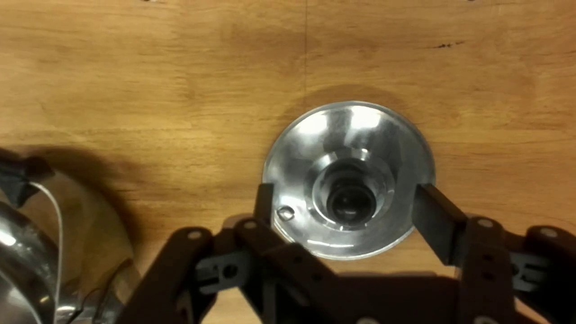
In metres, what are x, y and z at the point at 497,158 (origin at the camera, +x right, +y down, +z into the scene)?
(0.117, -0.003, 0.185)

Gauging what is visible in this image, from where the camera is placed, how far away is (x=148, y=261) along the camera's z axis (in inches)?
8.56

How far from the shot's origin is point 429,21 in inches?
6.46

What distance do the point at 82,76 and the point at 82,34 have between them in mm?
22

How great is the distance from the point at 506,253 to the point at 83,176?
21.4 centimetres

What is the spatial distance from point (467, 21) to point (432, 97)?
0.129 ft

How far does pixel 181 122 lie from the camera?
18.6 cm

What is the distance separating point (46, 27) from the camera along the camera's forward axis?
0.567 ft

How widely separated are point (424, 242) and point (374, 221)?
0.138 ft

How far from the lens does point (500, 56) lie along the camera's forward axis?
0.168 metres

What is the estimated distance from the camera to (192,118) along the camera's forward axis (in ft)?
0.608

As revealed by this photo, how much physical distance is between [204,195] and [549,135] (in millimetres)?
197

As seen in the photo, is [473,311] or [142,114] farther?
[142,114]

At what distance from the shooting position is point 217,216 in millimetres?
204

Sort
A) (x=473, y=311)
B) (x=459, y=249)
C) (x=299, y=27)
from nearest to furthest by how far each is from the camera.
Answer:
(x=473, y=311) < (x=459, y=249) < (x=299, y=27)

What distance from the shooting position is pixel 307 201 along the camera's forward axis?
185mm

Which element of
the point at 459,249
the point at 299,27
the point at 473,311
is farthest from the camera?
the point at 299,27

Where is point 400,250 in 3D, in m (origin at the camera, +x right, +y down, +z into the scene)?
(0.070, 0.054, 0.205)

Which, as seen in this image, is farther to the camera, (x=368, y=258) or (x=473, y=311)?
(x=368, y=258)

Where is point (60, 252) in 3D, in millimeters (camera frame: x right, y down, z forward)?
(-97, 38, 140)

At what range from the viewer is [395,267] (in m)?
0.210

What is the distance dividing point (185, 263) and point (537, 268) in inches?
4.56

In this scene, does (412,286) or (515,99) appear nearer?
(412,286)
